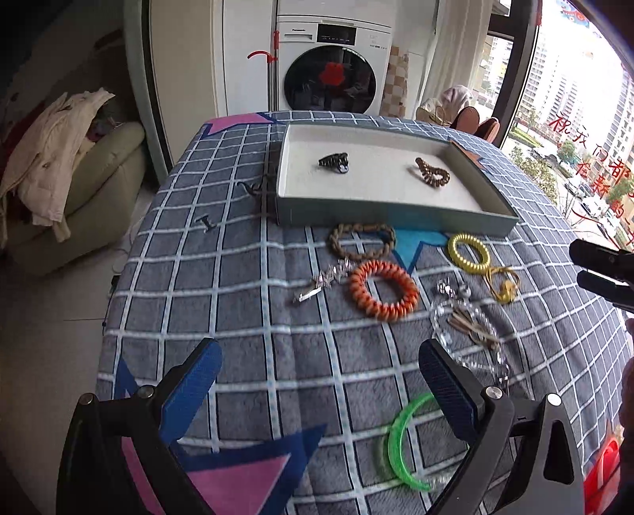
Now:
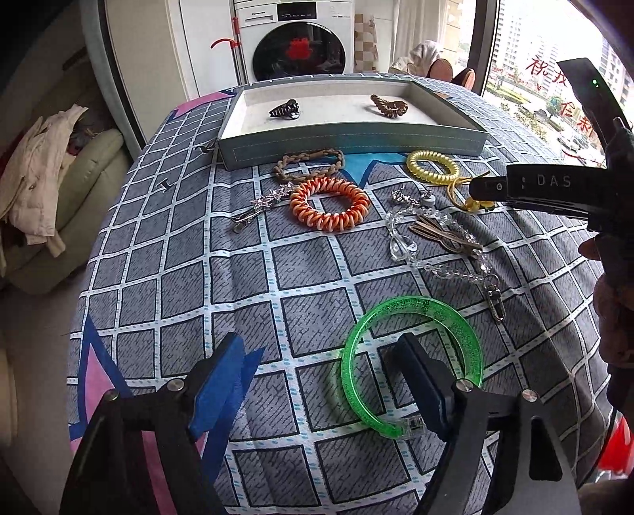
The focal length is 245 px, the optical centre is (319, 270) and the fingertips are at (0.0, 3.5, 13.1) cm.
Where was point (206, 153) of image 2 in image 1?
[252, 195]
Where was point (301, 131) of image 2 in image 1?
[360, 204]
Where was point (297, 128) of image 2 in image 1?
[357, 202]
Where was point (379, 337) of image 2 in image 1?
[417, 416]
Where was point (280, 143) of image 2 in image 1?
[337, 211]
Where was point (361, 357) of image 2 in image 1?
[402, 432]
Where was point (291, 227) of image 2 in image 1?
[349, 310]
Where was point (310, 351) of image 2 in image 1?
[365, 427]
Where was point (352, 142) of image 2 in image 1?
[402, 219]
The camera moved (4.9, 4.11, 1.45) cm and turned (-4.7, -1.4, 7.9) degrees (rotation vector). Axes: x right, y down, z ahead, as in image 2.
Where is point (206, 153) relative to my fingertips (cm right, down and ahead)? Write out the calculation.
Match in image 1: (252, 195)
Lens distortion: too large to triangulate
Estimated depth ≈ 23.2 cm
Right of the camera ≈ -12.8 cm
Down from the camera ≈ -13.3 cm
From the fingertips = (right, down, depth) − fingertips = (-12.8, -13.3, 23.2) − (0.0, 3.5, 13.1) = (-12.8, -16.8, 10.1) cm
Between the fingers? no
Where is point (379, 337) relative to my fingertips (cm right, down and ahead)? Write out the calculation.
Match in image 1: (417, 416)
Lens distortion: too large to triangulate
Estimated depth ≈ 12.3 cm
Right of the camera ≈ 3.2 cm
Down from the camera ≈ 3.5 cm
From the fingertips = (right, down, depth) − fingertips = (3.2, 3.5, 12.3) − (0.0, 3.5, 13.1) = (3.2, 0.0, -0.8) cm
Between the fingers? maybe
